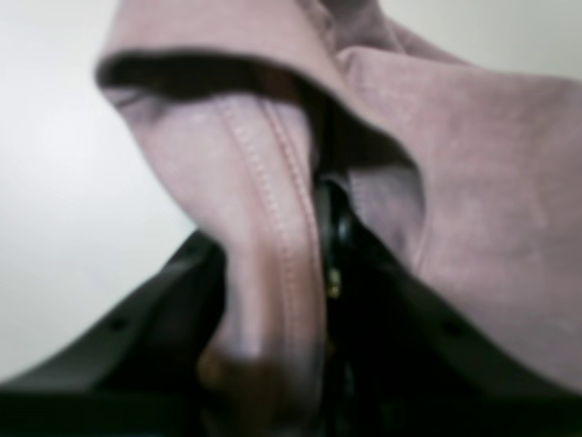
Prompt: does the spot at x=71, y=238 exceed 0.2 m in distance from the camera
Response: No.

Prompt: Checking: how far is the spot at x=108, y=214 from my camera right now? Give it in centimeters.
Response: 10 cm.

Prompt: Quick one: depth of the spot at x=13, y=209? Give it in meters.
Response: 0.09 m.

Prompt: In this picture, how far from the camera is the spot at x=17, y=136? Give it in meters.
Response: 0.09 m.

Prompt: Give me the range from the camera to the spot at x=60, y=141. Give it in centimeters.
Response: 9 cm.

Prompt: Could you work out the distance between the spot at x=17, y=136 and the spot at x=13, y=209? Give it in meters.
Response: 0.02 m.

